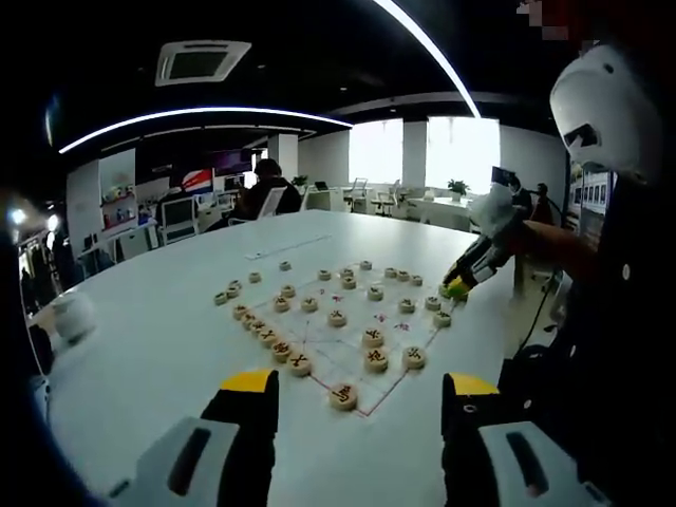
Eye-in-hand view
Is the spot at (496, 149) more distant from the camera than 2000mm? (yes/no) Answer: Yes
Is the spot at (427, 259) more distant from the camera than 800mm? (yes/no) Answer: No
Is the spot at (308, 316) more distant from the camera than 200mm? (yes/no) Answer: Yes
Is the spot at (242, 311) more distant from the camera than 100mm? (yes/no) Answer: Yes
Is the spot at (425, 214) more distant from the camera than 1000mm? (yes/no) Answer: Yes
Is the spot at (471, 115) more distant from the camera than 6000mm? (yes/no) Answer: No
